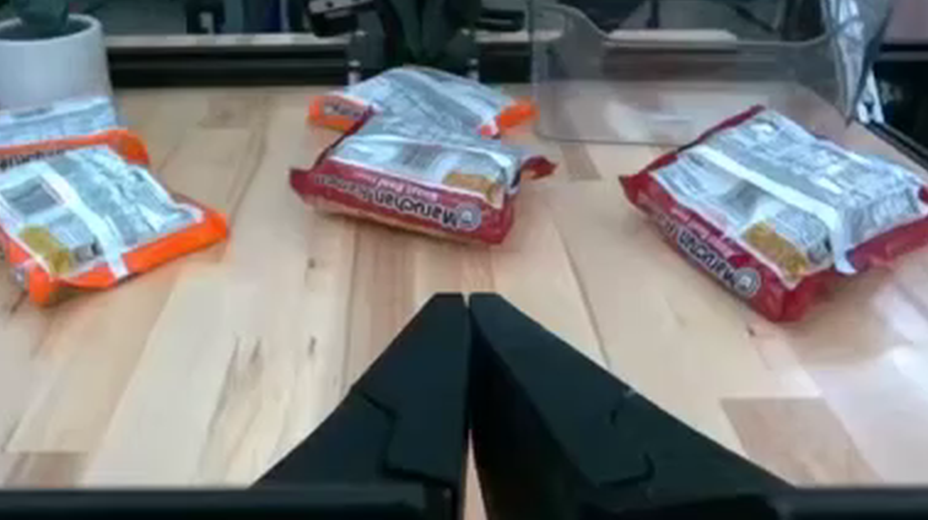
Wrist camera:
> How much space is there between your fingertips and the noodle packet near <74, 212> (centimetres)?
About 40.8 centimeters
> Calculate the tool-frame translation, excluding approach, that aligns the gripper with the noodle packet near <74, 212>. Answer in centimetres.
Left 19.7 centimeters; down 11.5 centimeters
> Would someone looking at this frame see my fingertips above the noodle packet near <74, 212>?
No
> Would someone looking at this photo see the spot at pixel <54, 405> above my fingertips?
No
